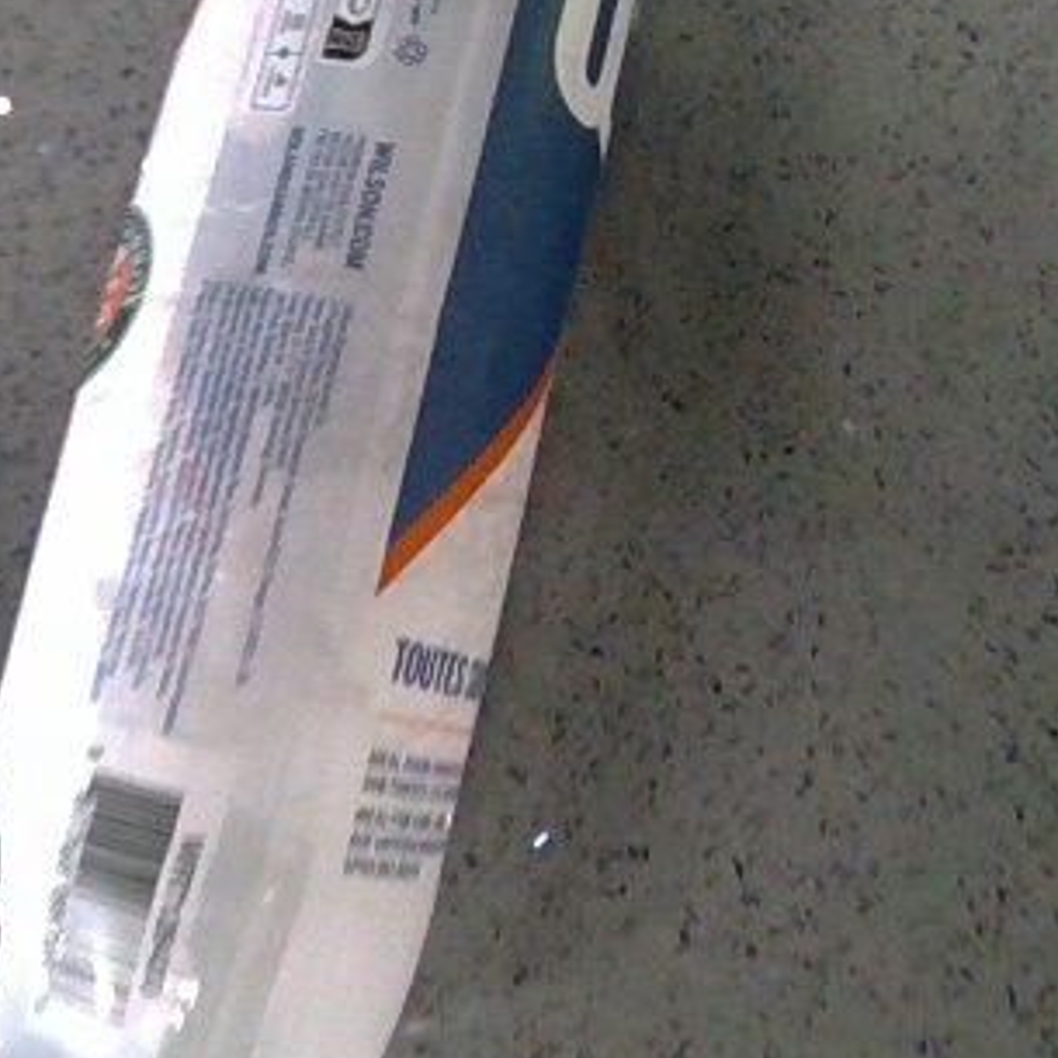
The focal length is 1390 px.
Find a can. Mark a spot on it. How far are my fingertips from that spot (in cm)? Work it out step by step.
Where the fingertips would meet: at (540, 812), depth ≈ 10.0 cm
Can: at (331, 421), depth ≈ 19.4 cm
Forward = object depth − fingertip depth = 19.4 − 10.0 = 9.4 cm
Right of the fingertips ≈ -2.2 cm
Down from the fingertips ≈ -3.4 cm
Total distance = √(forward² + right² + down²) = √(9.4² + (-2.2)² + (-3.4)²) = 10.2 cm
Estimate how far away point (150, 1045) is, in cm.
18.2
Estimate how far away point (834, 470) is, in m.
0.246
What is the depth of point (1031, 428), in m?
0.239
